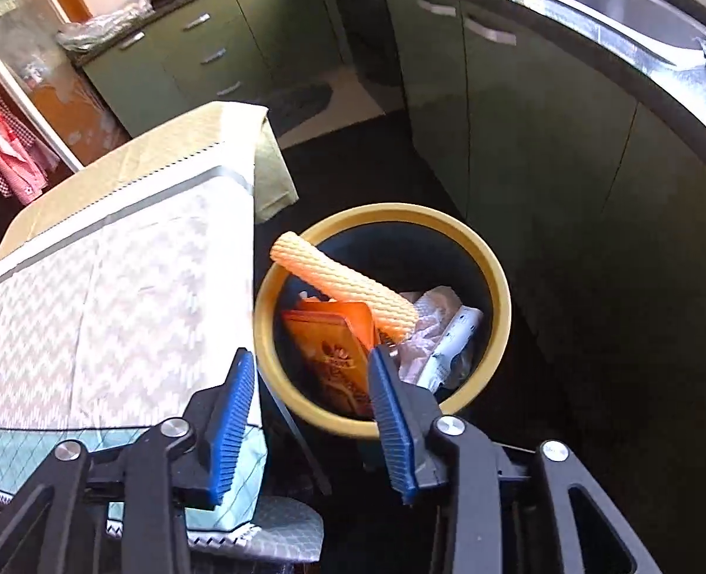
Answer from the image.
How far back from the lens is the spot at pixel (x=159, y=100)? In centimeters, please. Number only. 156.4
What is the distance between the camera and the spot at pixel (x=85, y=93)? In centimeters, please. Number only. 126.6
In terms of distance from the camera, by what margin does the spot at pixel (x=241, y=49) exceed the spot at pixel (x=365, y=216)? In centimeters, please. Number only. 112.0
Length of the straight line joining the spot at pixel (x=358, y=380) and the spot at pixel (x=85, y=93)? In centimeters, please. Number only. 195.7
Range to the spot at pixel (x=55, y=137)? In centimeters, please. Number only. 100.4
How much distance separates the camera from the spot at pixel (x=358, y=380)? In centimeters, please. Number only. 29.0
For the log: distance between the spot at pixel (x=365, y=216) and the spot at pixel (x=159, y=100)? In centimeters, please. Number only. 182.8
